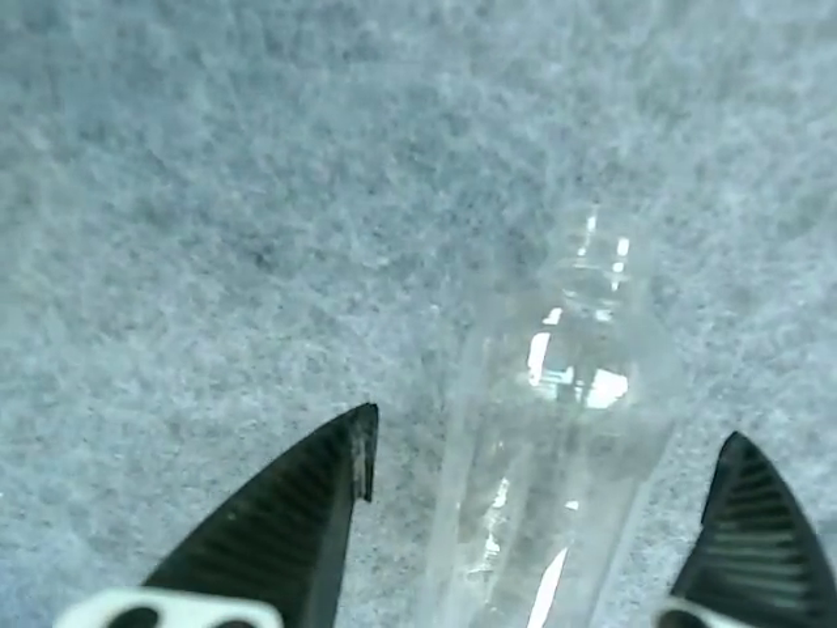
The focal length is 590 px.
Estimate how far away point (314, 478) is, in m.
0.101
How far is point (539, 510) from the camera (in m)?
0.145
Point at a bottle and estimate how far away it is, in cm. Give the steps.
Pixel: (563, 395)
Edges: (447, 408), (669, 440)
Size in the image = √((669 − 447)² + (440 − 408)²) = 224 px
Physical size ≈ 5.2 cm
Distance from the camera = focal length × physical size / size in the image = 590 × 5.2 / 224 = 13.7 cm
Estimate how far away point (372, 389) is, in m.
0.139
